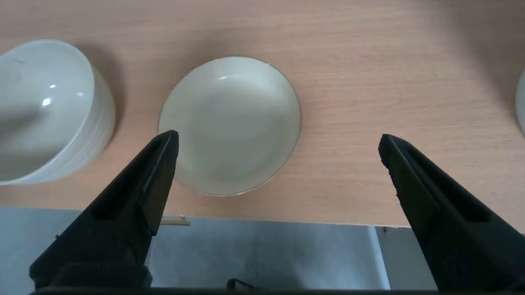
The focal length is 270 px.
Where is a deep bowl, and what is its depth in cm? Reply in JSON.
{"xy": [41, 106], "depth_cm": 31.2}
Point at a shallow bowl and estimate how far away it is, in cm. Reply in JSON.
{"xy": [230, 123], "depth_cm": 27.8}
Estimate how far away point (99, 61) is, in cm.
32.9
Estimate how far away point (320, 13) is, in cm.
30.4
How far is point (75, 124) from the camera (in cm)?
30.5
